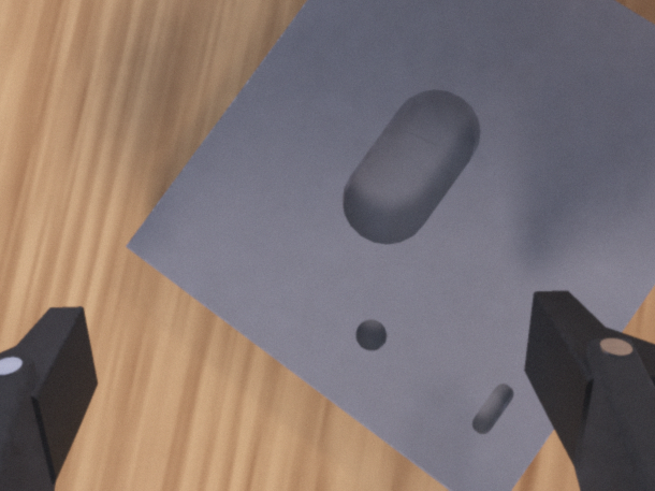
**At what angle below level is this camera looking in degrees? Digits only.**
84

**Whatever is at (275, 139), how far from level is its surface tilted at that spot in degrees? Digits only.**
0

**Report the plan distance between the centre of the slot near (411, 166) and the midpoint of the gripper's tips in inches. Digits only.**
2

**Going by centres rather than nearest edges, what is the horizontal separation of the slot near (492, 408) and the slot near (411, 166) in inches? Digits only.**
2

